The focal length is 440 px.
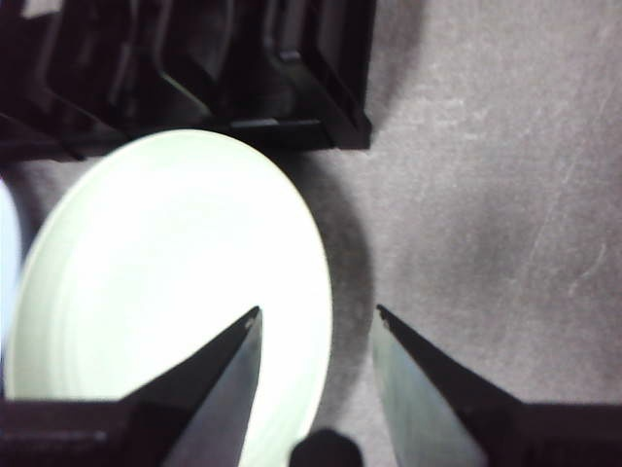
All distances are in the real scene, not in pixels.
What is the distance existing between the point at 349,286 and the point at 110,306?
15.3 cm

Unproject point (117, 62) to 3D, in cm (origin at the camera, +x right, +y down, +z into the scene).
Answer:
(-12.1, -10.2, 26.4)

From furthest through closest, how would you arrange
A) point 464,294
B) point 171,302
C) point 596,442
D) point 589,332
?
point 171,302 > point 464,294 > point 589,332 > point 596,442

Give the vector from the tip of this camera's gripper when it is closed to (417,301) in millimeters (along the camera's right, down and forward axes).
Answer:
(42, 1, 69)

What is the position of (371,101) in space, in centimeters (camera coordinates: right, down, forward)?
(2.7, -6.7, 22.5)

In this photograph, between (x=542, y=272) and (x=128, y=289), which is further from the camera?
(x=128, y=289)

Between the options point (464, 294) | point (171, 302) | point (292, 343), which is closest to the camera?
point (464, 294)

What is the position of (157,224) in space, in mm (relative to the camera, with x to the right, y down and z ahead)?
(-97, -5, 266)

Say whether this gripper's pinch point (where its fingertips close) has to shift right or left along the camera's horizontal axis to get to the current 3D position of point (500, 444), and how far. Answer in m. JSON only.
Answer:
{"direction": "right", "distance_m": 0.024}

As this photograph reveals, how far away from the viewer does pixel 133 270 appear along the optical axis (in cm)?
26.4

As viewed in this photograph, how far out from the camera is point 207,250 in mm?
245

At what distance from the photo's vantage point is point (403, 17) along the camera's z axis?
22.8 centimetres

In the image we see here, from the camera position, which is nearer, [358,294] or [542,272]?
[542,272]

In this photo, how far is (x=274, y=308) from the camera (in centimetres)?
21.9

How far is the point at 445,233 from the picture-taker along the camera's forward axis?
19.4 cm

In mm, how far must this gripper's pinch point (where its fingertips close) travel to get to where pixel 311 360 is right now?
75

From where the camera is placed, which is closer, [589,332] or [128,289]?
[589,332]

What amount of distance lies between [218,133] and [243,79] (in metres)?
0.04

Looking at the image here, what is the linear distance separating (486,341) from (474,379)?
97 millimetres

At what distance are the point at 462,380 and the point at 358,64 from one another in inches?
6.88

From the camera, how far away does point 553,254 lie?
0.17 m

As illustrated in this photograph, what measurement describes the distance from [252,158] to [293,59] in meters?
0.07

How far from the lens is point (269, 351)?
0.21 metres

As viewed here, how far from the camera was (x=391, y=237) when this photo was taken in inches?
8.02

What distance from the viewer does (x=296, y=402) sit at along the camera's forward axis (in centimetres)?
19.5

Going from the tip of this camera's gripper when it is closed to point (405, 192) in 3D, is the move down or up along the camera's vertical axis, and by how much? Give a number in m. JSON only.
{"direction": "up", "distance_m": 0.048}

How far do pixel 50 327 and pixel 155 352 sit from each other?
86 millimetres
